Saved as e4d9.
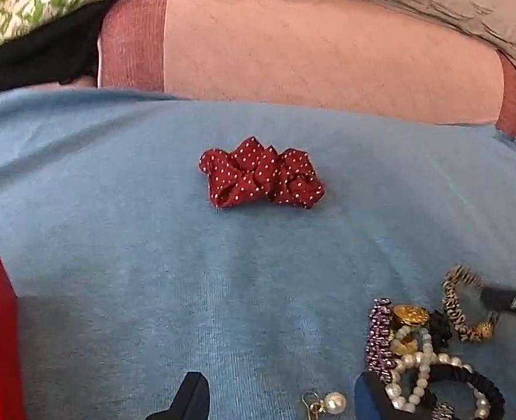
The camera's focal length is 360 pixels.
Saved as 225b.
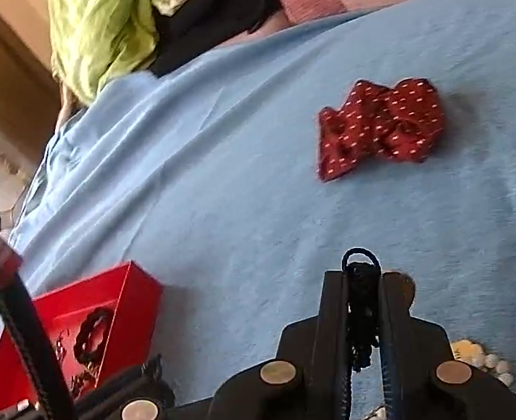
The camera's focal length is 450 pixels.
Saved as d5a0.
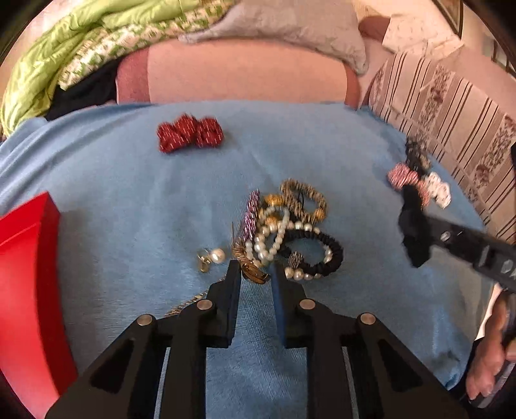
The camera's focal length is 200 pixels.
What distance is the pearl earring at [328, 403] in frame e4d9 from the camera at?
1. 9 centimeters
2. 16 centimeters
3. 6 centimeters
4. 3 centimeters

2.

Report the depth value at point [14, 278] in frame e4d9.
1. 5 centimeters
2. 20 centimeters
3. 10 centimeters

2.

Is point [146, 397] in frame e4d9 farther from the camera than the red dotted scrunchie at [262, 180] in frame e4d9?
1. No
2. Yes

1.

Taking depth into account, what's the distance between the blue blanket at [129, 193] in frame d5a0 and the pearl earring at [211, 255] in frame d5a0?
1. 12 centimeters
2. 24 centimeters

1.

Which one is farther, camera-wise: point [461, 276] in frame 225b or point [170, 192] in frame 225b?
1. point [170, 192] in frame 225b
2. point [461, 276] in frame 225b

1.

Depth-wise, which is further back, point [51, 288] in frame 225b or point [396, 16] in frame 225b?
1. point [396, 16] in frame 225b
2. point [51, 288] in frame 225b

2.

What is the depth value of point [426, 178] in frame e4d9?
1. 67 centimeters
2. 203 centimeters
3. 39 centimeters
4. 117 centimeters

3.

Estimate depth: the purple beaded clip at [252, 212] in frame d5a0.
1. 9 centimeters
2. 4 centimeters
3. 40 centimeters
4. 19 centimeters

4.

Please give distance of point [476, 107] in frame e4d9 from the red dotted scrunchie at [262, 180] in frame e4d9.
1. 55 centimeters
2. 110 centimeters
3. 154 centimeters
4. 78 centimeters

1.

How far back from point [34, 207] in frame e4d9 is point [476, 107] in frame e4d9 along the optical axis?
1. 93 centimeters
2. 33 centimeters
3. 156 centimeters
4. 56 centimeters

2.

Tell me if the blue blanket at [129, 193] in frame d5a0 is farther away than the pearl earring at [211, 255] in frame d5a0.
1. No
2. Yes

2.

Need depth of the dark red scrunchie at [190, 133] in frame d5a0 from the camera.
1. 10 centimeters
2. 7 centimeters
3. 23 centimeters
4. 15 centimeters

3.

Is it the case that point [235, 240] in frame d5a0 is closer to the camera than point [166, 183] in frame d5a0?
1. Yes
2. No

1.

